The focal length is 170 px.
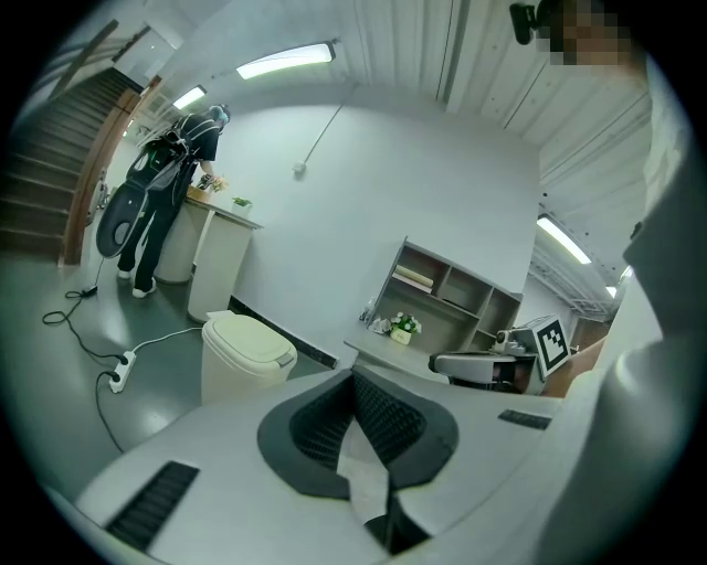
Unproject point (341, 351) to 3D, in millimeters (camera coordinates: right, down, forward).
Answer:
(-92, 528, 1196)

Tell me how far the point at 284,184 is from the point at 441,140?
4.647ft

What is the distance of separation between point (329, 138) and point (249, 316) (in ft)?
5.77

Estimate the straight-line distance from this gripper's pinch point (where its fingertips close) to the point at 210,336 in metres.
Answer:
0.51

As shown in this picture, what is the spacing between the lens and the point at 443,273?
998 mm

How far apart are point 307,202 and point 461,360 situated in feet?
4.58

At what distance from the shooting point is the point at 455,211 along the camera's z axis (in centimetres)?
106.1

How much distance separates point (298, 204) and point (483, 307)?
1.56 metres

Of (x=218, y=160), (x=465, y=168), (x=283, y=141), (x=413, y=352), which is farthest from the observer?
(x=218, y=160)

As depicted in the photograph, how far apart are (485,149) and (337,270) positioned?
1.70 metres

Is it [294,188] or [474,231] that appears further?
[294,188]

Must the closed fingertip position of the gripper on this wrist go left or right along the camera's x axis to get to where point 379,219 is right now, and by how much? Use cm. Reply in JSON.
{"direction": "right", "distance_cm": 17.5}

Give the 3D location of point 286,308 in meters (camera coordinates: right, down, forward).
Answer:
(-0.542, 0.215, 1.272)

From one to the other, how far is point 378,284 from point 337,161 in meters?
1.07

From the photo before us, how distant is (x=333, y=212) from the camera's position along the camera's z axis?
1.21m

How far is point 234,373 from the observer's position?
0.35m

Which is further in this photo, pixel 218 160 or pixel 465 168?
pixel 218 160

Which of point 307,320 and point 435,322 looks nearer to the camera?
point 435,322

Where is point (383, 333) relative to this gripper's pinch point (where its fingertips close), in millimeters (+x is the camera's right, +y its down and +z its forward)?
(186, 288, 937)

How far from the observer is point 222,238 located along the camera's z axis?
2.924 ft

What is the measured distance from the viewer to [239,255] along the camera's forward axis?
1.04m

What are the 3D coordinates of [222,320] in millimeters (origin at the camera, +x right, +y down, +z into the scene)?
(-433, 129, 458)

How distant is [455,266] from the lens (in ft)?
3.16

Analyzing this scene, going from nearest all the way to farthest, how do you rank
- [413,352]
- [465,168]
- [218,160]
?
[413,352] → [465,168] → [218,160]

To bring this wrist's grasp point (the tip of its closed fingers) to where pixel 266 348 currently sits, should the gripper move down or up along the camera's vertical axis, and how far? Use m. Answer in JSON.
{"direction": "down", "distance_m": 0.143}

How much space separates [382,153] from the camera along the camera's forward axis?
45.04 inches

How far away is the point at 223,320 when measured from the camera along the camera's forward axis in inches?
18.17
